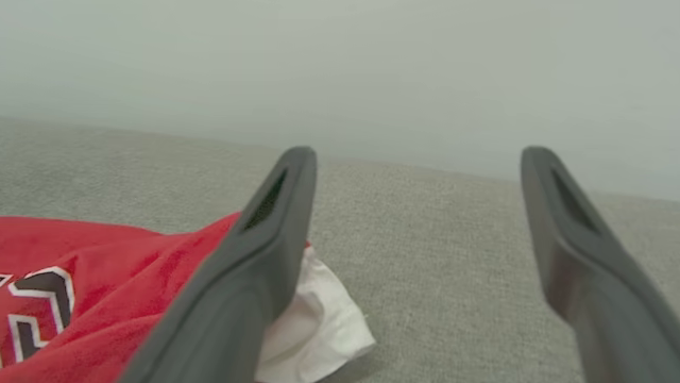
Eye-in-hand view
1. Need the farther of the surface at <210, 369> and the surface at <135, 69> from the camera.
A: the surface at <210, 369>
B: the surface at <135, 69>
B
